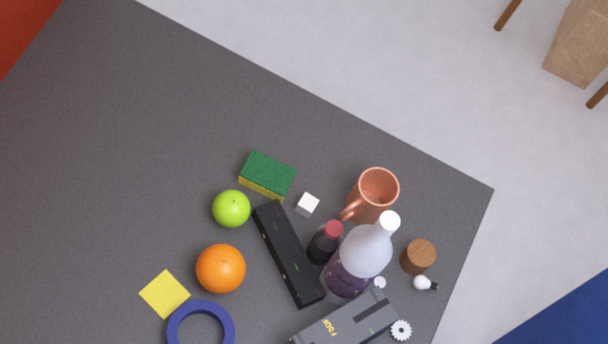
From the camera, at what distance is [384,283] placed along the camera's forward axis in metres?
1.640

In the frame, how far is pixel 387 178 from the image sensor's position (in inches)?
64.49

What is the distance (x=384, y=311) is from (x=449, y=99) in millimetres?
1470

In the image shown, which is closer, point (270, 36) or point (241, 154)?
point (241, 154)

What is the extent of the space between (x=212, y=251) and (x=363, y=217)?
0.915 feet

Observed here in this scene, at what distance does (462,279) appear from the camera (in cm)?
264.7

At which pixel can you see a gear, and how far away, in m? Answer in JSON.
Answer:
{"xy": [404, 330], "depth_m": 1.600}

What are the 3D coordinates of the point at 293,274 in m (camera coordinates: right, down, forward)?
(-0.017, 0.170, 1.577)

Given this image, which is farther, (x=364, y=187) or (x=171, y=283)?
(x=364, y=187)

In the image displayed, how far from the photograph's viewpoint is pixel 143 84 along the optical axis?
1706 mm

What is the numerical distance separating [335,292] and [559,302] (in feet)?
2.202

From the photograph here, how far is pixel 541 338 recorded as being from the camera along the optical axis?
6.582 ft

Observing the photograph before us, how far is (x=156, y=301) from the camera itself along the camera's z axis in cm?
154.5

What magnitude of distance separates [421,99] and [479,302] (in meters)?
0.643

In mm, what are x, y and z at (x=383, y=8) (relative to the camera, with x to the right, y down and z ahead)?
(249, -512, 2975)

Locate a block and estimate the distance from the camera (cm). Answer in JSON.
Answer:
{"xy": [307, 205], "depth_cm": 164.2}

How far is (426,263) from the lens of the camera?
1.621 meters

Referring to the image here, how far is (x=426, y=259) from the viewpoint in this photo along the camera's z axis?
5.330 ft

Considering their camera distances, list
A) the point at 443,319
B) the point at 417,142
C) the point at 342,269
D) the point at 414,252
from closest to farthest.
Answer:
the point at 342,269 < the point at 414,252 < the point at 443,319 < the point at 417,142
